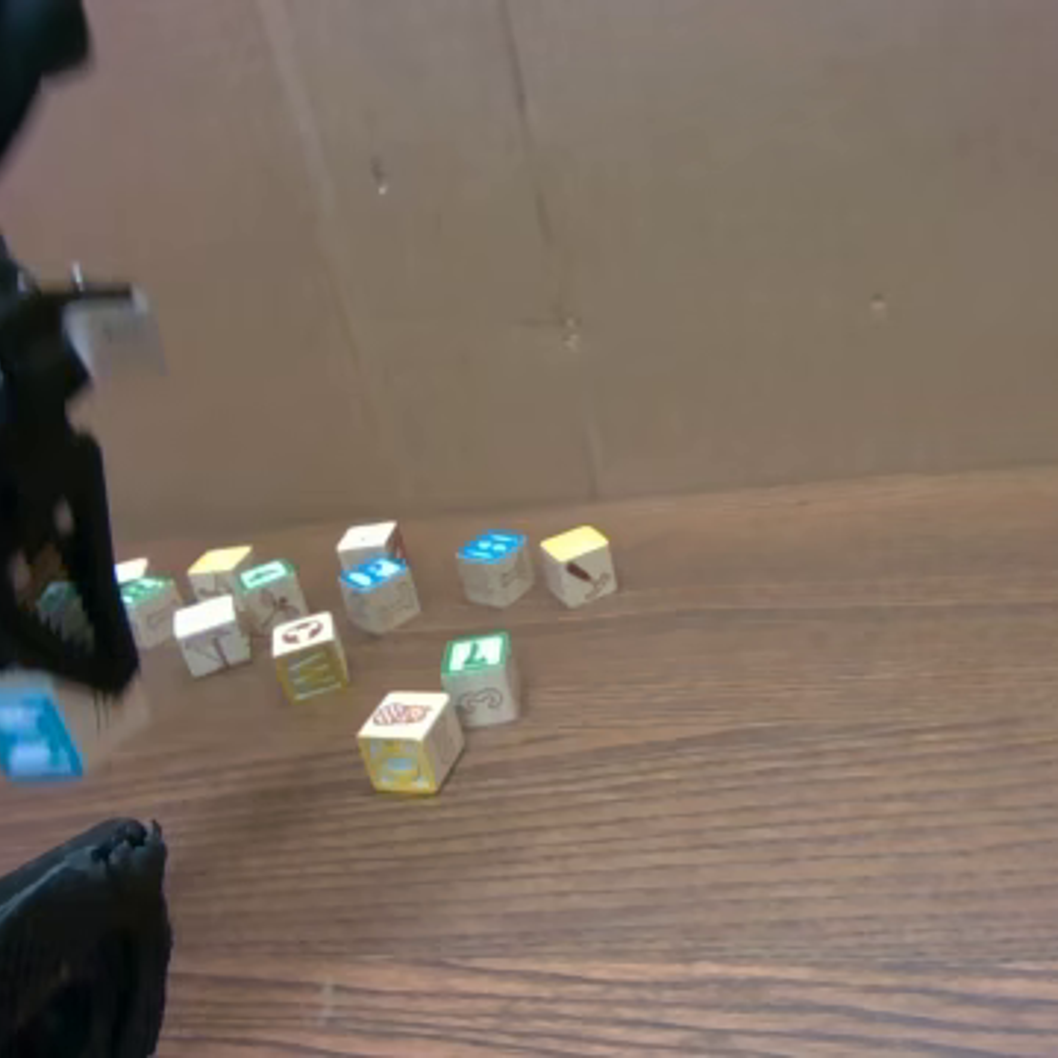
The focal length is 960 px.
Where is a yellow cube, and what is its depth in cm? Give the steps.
Location: (412, 739)
Endpoints: (360, 742), (462, 742)
Apparent span = 462 - 360 = 102 px
Physical span ≈ 4.3 cm
Depth = focal length · physical span / apparent span = 960 · 4.3 / 102 = 40.5 cm
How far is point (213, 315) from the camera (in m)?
0.645
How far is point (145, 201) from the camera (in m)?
0.617
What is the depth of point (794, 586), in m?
0.513
